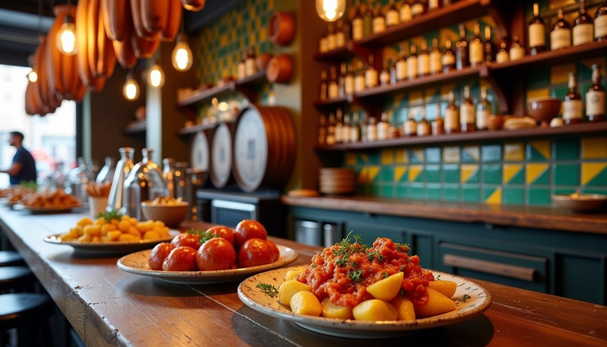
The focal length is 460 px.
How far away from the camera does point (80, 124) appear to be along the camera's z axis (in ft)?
24.4

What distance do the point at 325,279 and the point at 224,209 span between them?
130 inches

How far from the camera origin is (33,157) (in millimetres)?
6850

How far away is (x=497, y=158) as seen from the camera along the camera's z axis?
2771 mm

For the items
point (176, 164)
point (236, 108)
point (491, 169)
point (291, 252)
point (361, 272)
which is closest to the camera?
point (361, 272)

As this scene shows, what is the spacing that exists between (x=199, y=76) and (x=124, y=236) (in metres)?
4.98

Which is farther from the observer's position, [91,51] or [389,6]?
[389,6]

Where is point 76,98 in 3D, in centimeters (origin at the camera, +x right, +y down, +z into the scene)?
(-166, -55, 340)

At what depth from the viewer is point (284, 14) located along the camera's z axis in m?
3.83

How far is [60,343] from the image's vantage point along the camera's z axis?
2.19 m

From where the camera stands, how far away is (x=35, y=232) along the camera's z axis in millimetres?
1849

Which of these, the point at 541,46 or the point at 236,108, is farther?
the point at 236,108

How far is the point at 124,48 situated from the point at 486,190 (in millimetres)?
2171

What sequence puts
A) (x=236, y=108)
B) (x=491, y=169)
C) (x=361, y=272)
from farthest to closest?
(x=236, y=108) > (x=491, y=169) > (x=361, y=272)

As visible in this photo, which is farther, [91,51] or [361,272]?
[91,51]

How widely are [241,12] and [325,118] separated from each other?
73.9 inches

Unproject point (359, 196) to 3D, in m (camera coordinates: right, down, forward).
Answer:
(0.42, 0.17, 3.48)

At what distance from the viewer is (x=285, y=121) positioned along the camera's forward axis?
3.81 metres

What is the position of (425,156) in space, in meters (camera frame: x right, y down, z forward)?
(0.84, -0.12, 3.20)

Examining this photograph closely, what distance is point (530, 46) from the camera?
2418 mm

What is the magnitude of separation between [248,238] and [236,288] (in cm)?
13

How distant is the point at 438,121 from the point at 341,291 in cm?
241

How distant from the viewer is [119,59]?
2.20m
